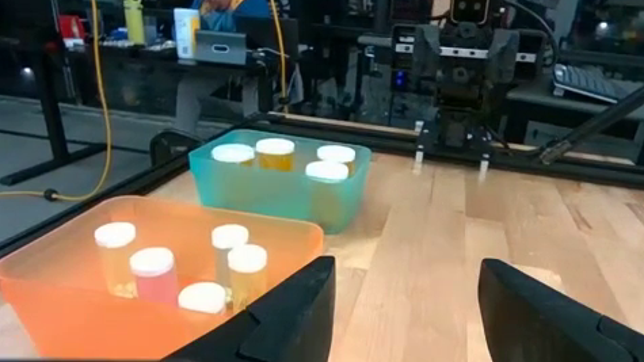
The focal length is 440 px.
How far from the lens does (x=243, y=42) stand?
7.089 ft

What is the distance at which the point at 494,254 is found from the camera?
1.474ft

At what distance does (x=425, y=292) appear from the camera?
15.10 inches

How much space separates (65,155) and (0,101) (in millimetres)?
1438

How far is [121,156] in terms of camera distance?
10.844 ft

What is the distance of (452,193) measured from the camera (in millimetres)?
600

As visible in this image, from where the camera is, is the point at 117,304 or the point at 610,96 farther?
the point at 610,96

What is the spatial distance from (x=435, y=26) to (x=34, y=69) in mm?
3067

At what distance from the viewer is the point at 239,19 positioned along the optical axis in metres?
2.398

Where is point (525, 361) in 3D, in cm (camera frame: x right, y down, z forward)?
(3.7, 3.3, 7.4)

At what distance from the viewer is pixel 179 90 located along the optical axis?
2.741 meters

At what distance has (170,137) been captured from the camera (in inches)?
26.50

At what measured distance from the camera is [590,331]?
0.062 metres

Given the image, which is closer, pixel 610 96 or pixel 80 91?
pixel 610 96

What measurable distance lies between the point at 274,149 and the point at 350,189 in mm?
99

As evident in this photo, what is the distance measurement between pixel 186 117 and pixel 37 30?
80.7cm

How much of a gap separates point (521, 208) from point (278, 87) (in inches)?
80.04

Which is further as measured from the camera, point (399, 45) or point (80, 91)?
point (80, 91)

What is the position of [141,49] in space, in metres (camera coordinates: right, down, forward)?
(-0.849, -0.623, 2.223)

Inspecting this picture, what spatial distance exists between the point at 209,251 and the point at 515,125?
2.999ft

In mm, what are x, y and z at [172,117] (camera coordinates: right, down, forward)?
(-1227, -524, 3840)

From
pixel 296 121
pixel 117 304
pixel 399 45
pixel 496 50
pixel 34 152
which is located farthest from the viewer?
pixel 34 152

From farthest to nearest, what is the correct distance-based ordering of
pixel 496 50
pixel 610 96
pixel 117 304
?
pixel 610 96, pixel 496 50, pixel 117 304
